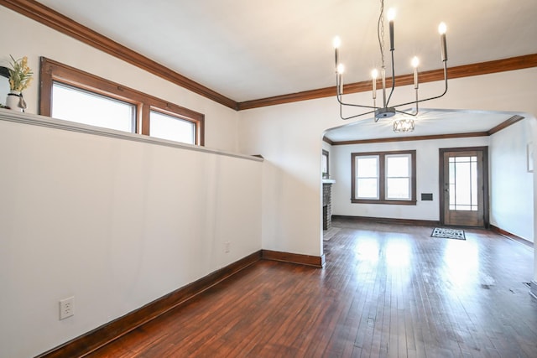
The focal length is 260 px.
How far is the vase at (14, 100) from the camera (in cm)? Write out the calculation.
Endpoints: (5, 103), (26, 103)
Physical size ≈ 13.7 cm
Size in the image = 26 - 5 = 21 px
Distance from the camera = focal length · physical size / size in the image = 260 · 13.7 / 21 = 169.6 cm
